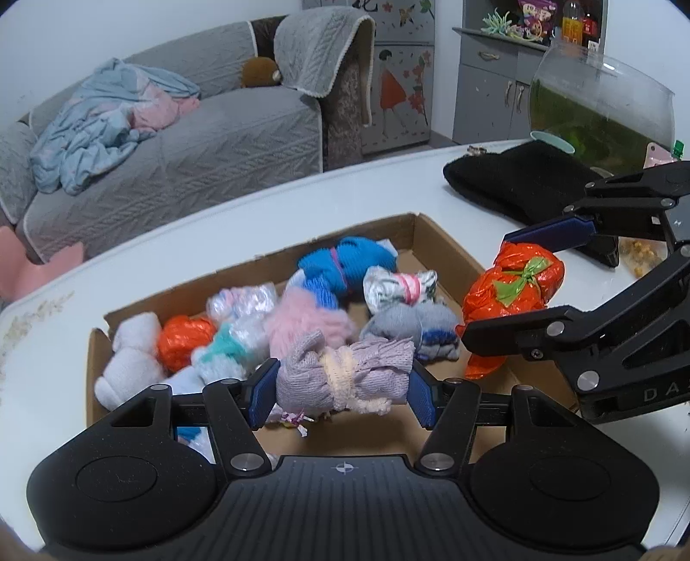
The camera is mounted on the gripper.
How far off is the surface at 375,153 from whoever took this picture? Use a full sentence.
In camera coordinates, the surface at 375,153 has a depth of 152.6 cm.
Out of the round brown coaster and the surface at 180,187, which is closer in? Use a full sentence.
I can't find the round brown coaster in this picture.
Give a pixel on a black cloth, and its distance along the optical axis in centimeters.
518,181, 34.7 cm
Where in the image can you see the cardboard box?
436,235
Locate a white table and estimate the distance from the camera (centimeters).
302,207, 40.4 cm
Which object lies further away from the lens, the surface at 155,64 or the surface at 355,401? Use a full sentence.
Comparing the surface at 355,401 and the surface at 155,64, the more distant object is the surface at 155,64.
